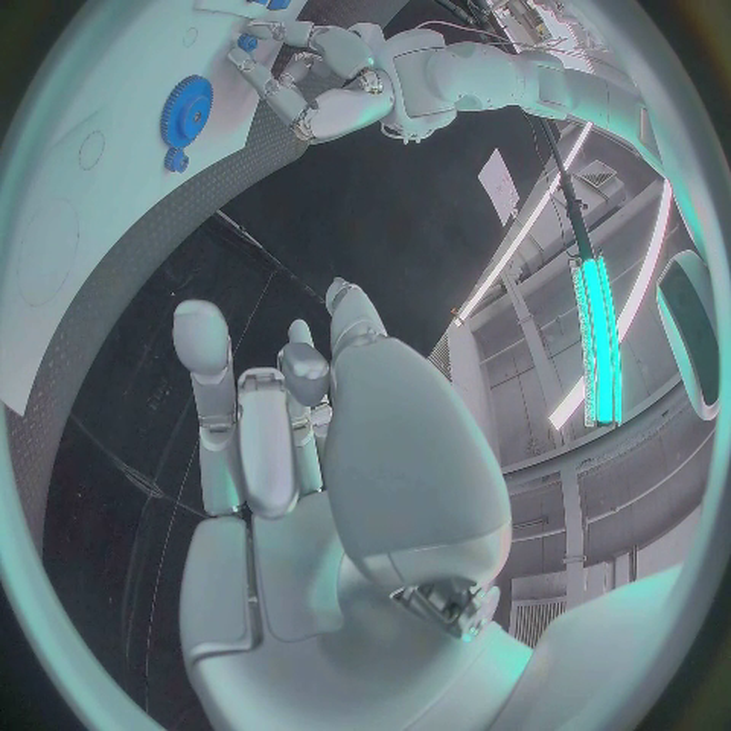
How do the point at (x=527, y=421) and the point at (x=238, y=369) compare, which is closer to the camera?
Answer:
The point at (x=238, y=369).
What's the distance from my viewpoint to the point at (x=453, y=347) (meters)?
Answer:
2.33 meters.
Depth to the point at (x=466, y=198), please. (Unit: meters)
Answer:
0.82 meters.
